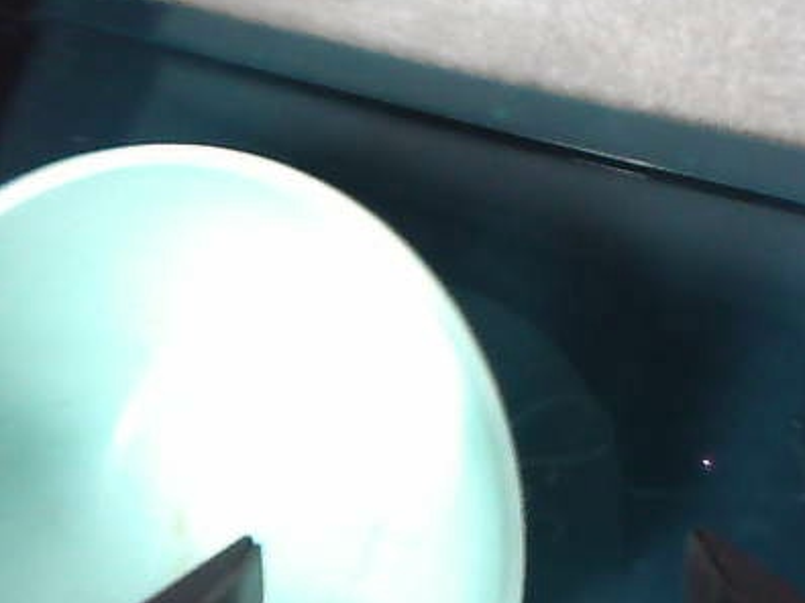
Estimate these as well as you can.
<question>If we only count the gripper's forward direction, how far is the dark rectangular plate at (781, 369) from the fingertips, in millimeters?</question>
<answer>52 millimeters</answer>
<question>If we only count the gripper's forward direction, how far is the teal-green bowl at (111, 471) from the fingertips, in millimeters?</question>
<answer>62 millimeters</answer>
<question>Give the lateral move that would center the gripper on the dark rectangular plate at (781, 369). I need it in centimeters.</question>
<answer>right 5.6 centimeters</answer>
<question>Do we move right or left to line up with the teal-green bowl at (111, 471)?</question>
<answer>left</answer>
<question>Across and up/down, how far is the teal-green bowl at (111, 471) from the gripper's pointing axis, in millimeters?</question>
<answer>left 74 millimeters; down 20 millimeters</answer>
